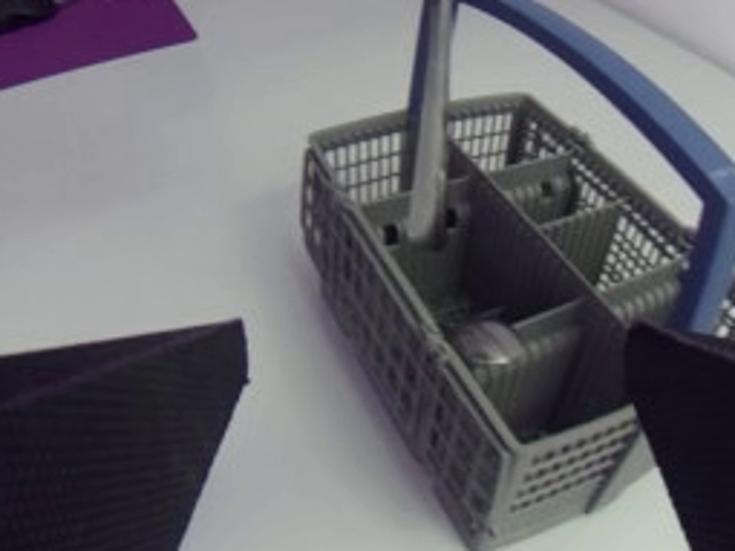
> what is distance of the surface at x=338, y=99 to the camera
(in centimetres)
Approximately 62.2 centimeters.
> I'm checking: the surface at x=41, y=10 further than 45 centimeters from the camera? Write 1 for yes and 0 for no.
1
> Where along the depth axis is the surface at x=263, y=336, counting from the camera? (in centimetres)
Approximately 41.0 centimeters.
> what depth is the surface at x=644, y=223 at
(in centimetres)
Approximately 32.6 centimeters.
